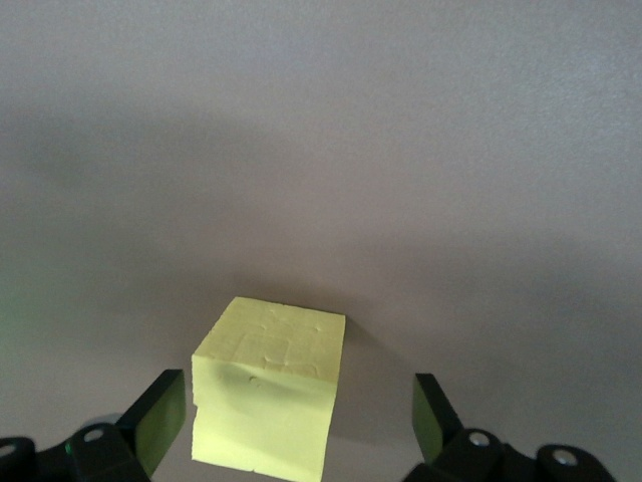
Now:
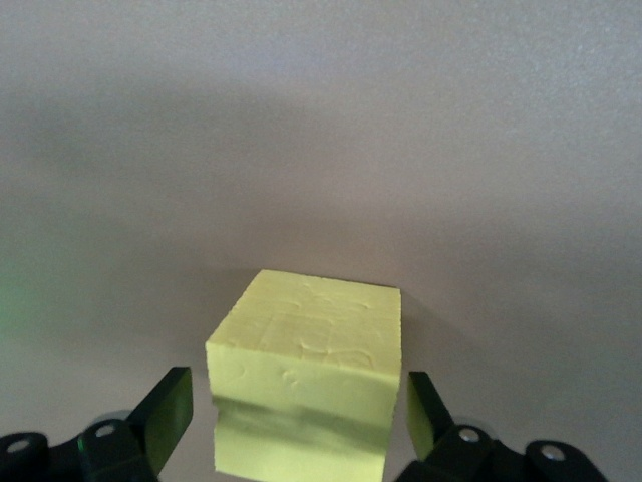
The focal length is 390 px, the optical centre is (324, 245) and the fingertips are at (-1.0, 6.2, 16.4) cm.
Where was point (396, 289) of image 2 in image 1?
[342, 316]
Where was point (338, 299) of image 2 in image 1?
[295, 323]
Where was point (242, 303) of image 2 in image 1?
[219, 325]
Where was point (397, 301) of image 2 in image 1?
[342, 326]
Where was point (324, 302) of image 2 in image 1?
[284, 325]
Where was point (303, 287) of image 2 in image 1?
[268, 313]
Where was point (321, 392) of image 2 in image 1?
[278, 395]
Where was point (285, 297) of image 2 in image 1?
[254, 320]
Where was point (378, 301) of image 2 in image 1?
[327, 326]
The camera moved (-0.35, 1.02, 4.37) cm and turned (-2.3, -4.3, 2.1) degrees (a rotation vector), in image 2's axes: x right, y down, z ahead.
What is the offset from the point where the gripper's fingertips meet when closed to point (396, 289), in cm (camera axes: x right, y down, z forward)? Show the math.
In image 1: (342, 316)
Lens distortion: small
Corrected for the turn = (342, 316) rotated by (2.3, 4.3, -2.1) degrees = (374, 299)
Disparity in x = 374 - 396 = -22 px
Pixels from centre = 374 - 324 = 50 px
Depth = (focal length × move right - pixels from centre × move ahead) / disparity = (390 × (-0.35) - 50 × 4.37) / (-22) = (-136.5 - 218.5) / (-22) = -355 / (-22) = 16.1 cm
Right of the camera = (x - centre x) × depth / focal length = (396 - 324) × 16.1 / 390 = 3.0 cm
Down from the camera = (y - centre y) × depth / focal length = (289 - 245) × 16.1 / 390 = 1.8 cm
From the fingertips = (right, down, depth) - fingertips = (3.0, 1.8, 16.1) - (-1.0, 6.2, 16.4) = (4.0, -4.4, -0.3) cm
Would the fingertips close on that exact spot? no
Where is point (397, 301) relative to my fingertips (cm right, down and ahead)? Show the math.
In image 1: (342, 326)
Lens distortion: small
Corrected for the turn = (342, 326) rotated by (2.3, 4.3, -2.1) degrees = (374, 309)
Disparity in x = 374 - 397 = -23 px
Pixels from centre = 374 - 324 = 50 px
Depth = (focal length × move right - pixels from centre × move ahead) / disparity = (390 × (-0.35) - 50 × 4.37) / (-23) = (-136.5 - 218.5) / (-23) = -355 / (-23) = 15.4 cm
Right of the camera = (x - centre x) × depth / focal length = (397 - 324) × 15.4 / 390 = 2.9 cm
Down from the camera = (y - centre y) × depth / focal length = (301 - 245) × 15.4 / 390 = 2.2 cm
From the fingertips = (right, down, depth) - fingertips = (2.9, 2.2, 15.4) - (-1.0, 6.2, 16.4) = (3.9, -4.0, -1.0) cm
Would the fingertips close on that exact spot? no
